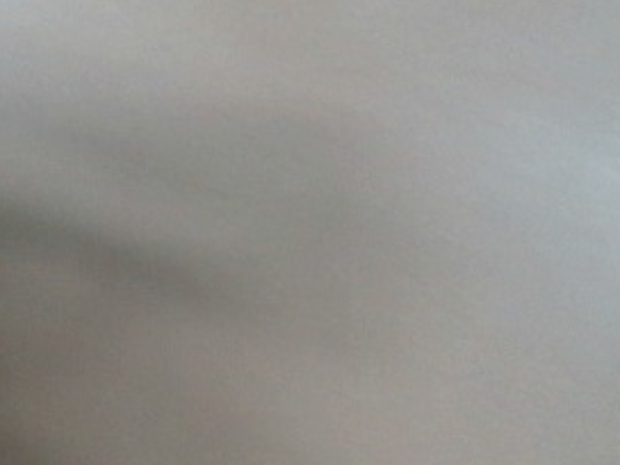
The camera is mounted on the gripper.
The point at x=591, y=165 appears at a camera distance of 412 millimetres.
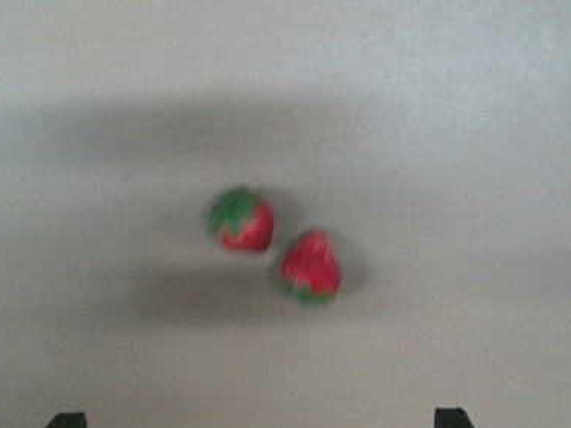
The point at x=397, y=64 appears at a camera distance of 292 millimetres.
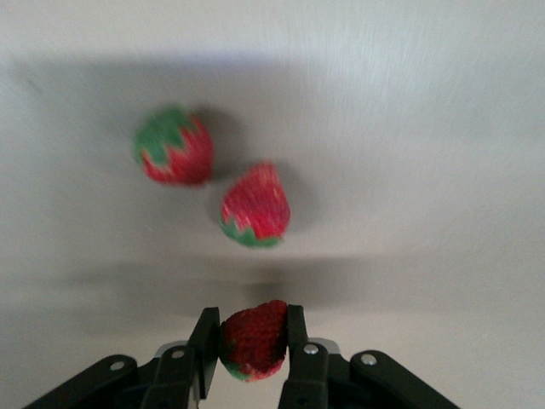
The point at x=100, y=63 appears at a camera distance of 136 millimetres.
